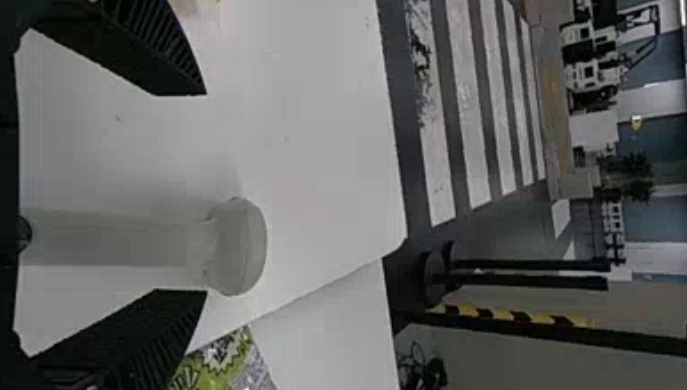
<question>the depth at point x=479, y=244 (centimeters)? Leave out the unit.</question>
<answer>309.1</answer>
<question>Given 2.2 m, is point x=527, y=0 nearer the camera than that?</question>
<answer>No.</answer>
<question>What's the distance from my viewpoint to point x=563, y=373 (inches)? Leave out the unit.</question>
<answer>74.7</answer>
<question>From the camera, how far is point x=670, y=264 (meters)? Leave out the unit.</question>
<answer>11.935</answer>
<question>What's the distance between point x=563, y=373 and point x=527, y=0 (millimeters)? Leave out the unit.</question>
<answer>5348</answer>
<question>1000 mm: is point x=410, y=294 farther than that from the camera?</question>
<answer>Yes.</answer>
